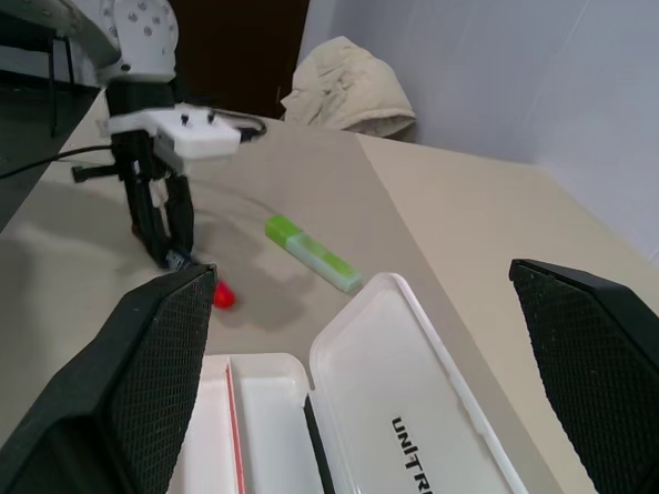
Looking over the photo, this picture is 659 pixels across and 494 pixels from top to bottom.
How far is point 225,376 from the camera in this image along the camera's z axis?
281mm

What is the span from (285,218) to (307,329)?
6.03 inches

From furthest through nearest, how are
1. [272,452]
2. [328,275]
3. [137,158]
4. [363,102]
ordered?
[363,102] → [328,275] → [137,158] → [272,452]

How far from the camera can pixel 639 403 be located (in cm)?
6.2

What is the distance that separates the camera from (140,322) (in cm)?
6.8

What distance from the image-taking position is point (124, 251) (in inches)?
14.20

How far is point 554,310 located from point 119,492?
0.080 meters

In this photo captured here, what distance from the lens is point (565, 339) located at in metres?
0.080

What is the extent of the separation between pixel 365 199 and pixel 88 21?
351 mm

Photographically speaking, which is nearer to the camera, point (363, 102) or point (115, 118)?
point (115, 118)

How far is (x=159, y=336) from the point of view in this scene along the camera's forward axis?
7.0 centimetres

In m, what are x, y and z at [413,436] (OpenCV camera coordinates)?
(0.041, 0.093, 0.213)

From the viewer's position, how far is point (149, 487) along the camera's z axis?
6.5 centimetres

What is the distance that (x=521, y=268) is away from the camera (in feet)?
0.323

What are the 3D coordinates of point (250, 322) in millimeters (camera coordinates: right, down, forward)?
(-61, 58, 336)

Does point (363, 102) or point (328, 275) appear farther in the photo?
point (363, 102)

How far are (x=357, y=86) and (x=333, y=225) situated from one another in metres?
0.728

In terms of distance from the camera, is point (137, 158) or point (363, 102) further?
point (363, 102)

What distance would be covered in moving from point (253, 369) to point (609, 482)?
0.243 meters

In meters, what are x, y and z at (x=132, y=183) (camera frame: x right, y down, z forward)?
(-0.144, -0.046, 0.319)

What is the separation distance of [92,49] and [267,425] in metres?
0.261

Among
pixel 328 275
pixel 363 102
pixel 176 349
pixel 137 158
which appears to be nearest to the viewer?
pixel 176 349

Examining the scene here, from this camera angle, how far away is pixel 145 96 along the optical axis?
29.6cm
